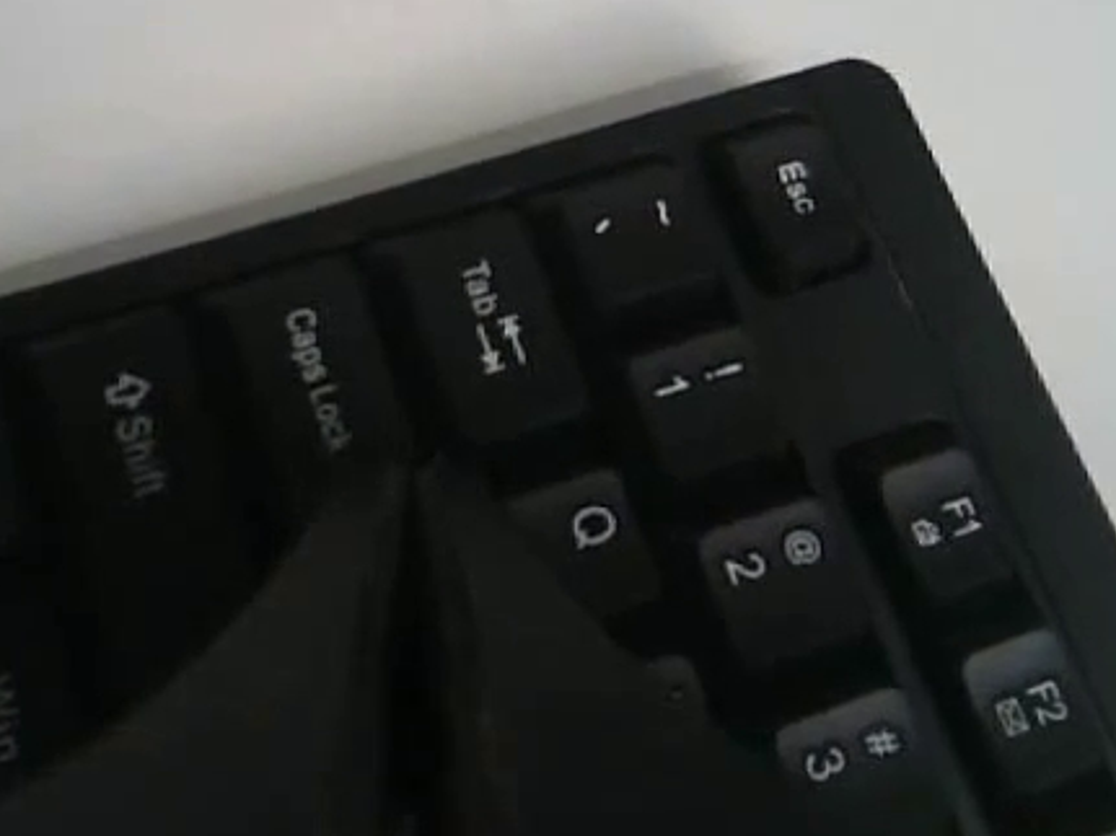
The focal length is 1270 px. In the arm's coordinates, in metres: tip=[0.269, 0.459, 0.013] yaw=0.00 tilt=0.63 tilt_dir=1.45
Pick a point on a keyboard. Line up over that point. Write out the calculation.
Keyboard: at (713, 340)
Where the gripper would land: (383, 621)
Error right in the picture ≈ 0.032 m
Error up in the picture ≈ 0.030 m
Picture right, in the arm's axes = (cos(yaw), sin(yaw)) = (cos(0.00), sin(0.00)) = (1.000, 0.000)
Picture up, in the arm's axes = (-sin(yaw), cos(yaw)) = (0.000, 1.000)
Move = error right × picture right + error up × picture up = 0.032 × (1.000, 0.000) + 0.030 × (0.000, 1.000) = (0.032, 0.030) m
Goal = tip + move = (0.269, 0.459) + (0.032, 0.030) = (0.301, 0.489) m
Length of the move = √(0.032² + 0.030²) = 0.044 m
Lined up already (within 0.02 m)? 0.044 ≥ 0.02, so no
